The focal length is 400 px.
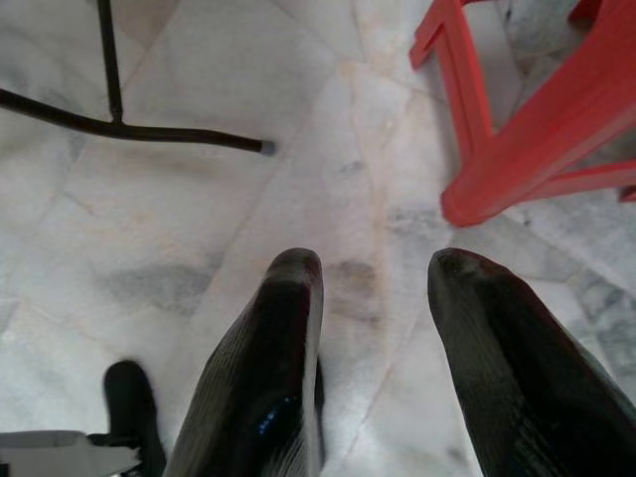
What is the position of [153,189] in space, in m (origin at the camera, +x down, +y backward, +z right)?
(-0.081, -0.697, -0.290)

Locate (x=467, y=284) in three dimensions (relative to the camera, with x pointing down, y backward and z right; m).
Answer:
(0.009, -0.078, 0.028)

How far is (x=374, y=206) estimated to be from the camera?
0.682 metres

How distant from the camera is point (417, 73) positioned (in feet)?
2.354

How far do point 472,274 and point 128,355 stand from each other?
69.4 centimetres

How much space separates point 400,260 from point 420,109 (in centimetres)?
26.9

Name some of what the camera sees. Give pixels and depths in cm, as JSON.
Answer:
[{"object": "tiled floor", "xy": [199, 179], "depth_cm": 69.7}]

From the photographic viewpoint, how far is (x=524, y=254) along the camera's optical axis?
0.667 metres

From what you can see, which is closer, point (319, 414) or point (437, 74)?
point (319, 414)

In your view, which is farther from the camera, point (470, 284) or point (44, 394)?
point (44, 394)

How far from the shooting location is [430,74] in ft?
2.349

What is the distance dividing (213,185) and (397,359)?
423 mm

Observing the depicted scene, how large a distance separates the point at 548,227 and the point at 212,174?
577mm

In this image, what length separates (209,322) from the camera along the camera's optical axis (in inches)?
25.88

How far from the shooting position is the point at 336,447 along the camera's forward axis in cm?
62.7

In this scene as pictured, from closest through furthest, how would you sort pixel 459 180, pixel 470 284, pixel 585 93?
pixel 470 284 → pixel 585 93 → pixel 459 180

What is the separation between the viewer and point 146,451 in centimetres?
59.6

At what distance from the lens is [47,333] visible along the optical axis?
66.4 centimetres
